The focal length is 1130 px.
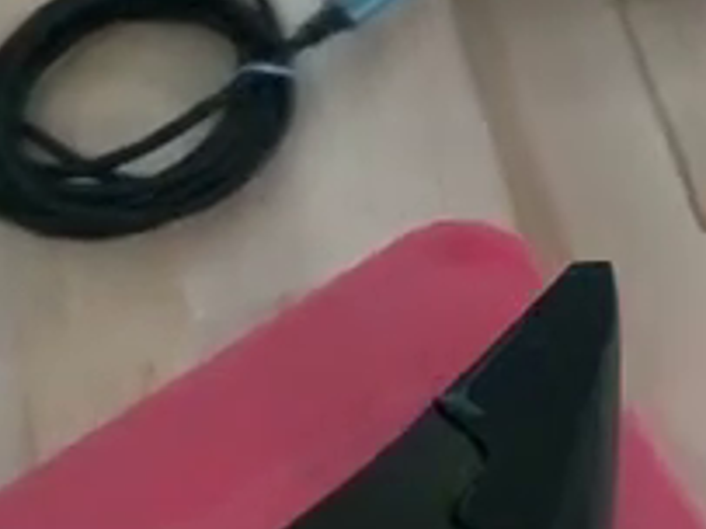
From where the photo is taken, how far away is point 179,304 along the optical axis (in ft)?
1.029

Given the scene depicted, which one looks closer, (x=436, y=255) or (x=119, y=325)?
(x=436, y=255)

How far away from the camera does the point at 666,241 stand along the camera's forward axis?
0.281m

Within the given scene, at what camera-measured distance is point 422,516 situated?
0.064 meters

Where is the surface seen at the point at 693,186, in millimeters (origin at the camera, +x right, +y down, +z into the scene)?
(87, -19, 282)

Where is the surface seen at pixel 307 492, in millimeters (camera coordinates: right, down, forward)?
(-9, 54, 288)

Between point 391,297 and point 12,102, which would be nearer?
point 391,297

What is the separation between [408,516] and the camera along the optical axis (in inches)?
2.51

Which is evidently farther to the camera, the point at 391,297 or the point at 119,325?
the point at 119,325

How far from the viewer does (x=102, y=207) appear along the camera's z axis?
12.23 inches

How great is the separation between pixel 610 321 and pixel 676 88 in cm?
21.6

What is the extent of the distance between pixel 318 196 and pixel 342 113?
0.96 inches

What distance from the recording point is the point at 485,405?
0.077 meters

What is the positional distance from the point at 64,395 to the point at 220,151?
7.3 centimetres

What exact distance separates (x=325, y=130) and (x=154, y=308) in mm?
63

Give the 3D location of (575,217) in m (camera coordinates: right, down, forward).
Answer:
(0.057, -0.012, 0.289)

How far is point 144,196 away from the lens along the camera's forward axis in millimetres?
309

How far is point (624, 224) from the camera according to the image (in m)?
0.285

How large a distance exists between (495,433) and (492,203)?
8.95 inches

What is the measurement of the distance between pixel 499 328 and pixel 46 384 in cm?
11.8

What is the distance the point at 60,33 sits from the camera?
1.101 feet
